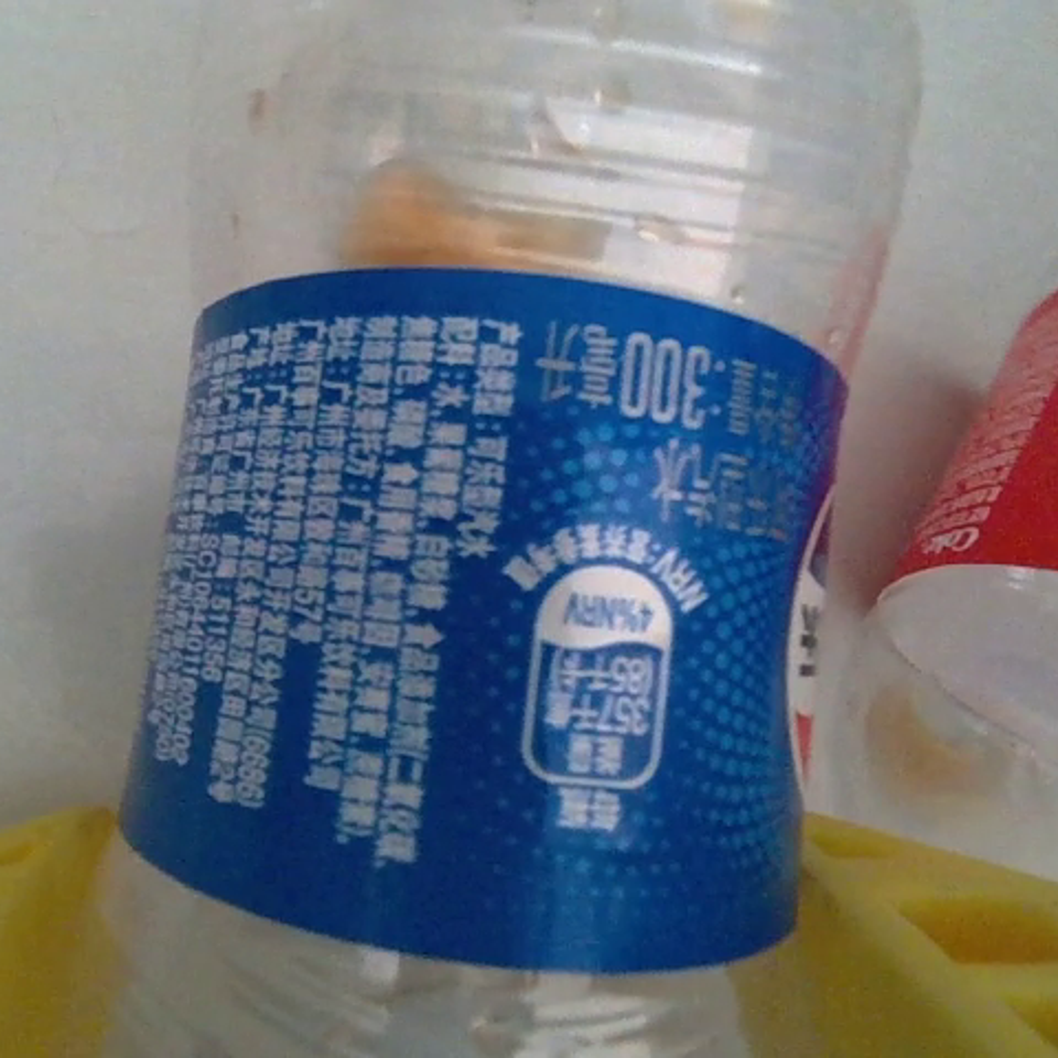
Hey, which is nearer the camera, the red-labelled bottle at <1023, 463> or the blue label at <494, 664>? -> The blue label is the nearer one.
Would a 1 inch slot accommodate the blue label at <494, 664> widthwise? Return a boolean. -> False
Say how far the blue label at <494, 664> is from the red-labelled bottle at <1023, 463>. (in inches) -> They're about 3.3 inches apart.
